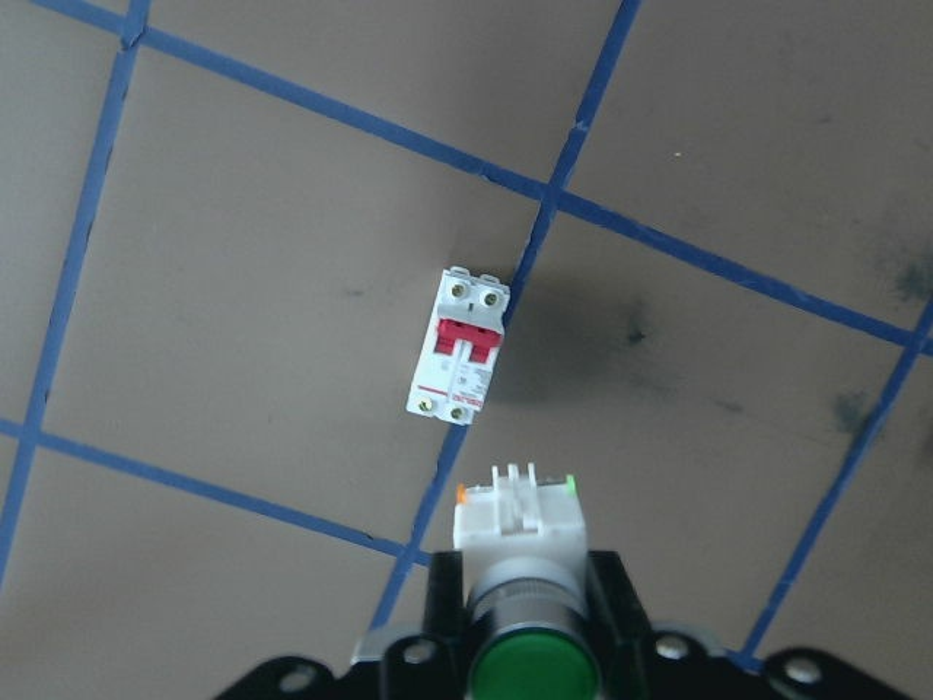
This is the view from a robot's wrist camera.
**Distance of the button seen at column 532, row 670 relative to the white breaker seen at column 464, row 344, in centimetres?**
Estimated: 23.5 centimetres.

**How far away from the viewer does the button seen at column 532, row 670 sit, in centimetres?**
Roughly 12.9 centimetres.

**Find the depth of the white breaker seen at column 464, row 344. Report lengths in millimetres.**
Maybe 355 millimetres.

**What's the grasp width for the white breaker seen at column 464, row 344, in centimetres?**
About 3.9 centimetres across.

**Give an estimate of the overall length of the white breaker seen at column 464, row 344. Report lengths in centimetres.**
It comes to about 8.0 centimetres.

